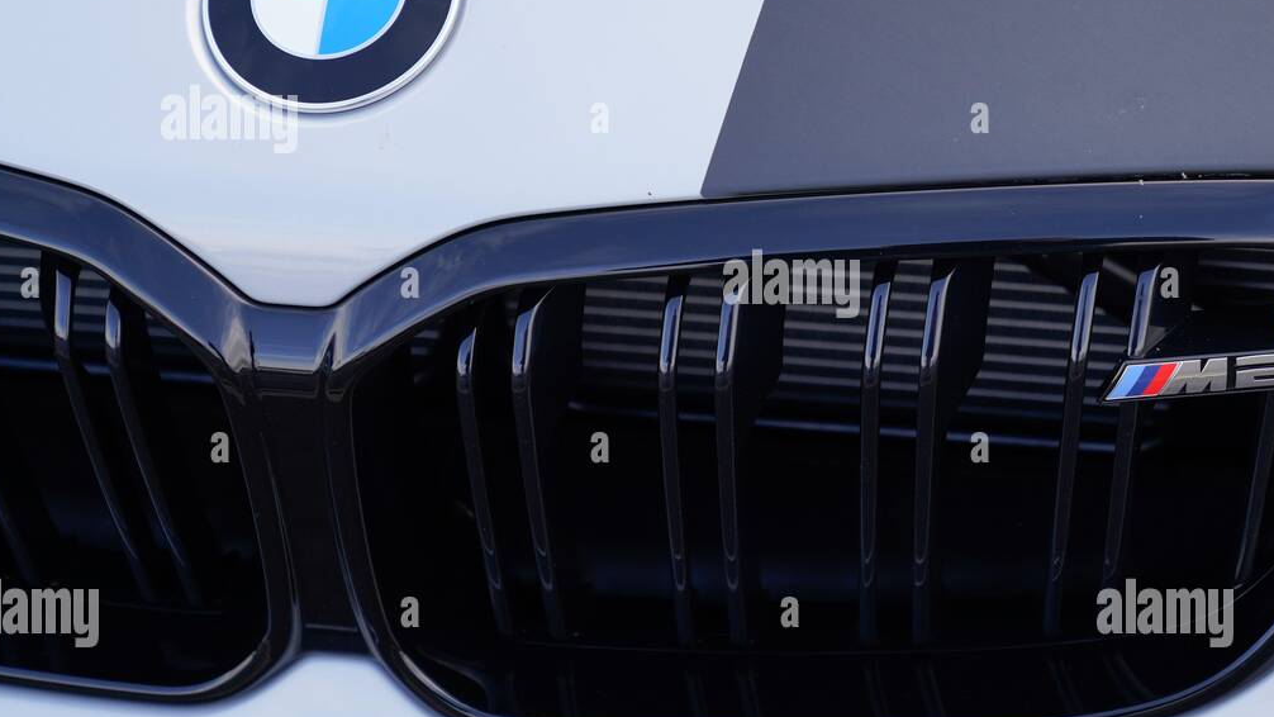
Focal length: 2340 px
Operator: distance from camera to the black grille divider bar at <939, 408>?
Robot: I'd estimate 70.5 cm.
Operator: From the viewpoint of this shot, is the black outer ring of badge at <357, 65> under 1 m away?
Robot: Yep
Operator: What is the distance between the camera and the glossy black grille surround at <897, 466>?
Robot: That's 77.3 cm.
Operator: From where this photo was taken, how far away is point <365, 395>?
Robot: I'd say 71.3 cm.
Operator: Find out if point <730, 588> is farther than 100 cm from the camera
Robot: Nope
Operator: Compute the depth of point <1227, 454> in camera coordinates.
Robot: The depth is 75.3 cm.
